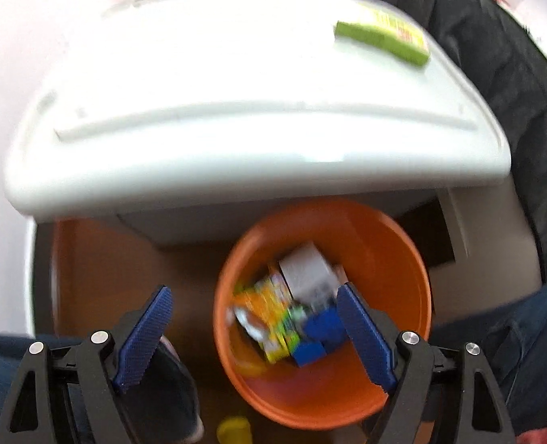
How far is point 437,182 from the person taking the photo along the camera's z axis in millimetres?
198

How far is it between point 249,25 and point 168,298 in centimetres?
31.8

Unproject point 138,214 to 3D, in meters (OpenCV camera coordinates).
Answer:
(-0.158, -0.009, 0.259)

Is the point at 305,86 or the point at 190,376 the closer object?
the point at 305,86

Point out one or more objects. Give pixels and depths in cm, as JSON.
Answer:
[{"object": "storage box lid", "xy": [234, 116], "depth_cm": 18.0}, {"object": "green box", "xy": [382, 38], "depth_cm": 24.1}, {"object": "white carton", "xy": [308, 270], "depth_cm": 34.8}, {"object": "orange bin", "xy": [386, 253], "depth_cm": 28.8}]

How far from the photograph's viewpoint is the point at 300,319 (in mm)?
369

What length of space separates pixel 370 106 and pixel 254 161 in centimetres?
13.2

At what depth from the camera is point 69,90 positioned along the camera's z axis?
0.179m

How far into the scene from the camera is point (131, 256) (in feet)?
1.547

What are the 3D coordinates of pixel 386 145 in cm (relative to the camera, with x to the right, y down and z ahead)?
(9.4, -6.3, 18.3)

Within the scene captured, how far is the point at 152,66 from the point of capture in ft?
0.647

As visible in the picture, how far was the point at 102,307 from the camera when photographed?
0.426 meters

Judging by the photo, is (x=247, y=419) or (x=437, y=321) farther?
(x=437, y=321)

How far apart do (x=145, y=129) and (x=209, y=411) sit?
20.00 inches

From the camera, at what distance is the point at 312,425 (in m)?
0.177

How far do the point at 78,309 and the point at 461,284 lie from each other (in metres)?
0.867

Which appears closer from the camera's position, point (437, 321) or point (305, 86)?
point (305, 86)

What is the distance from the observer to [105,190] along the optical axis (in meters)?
0.146
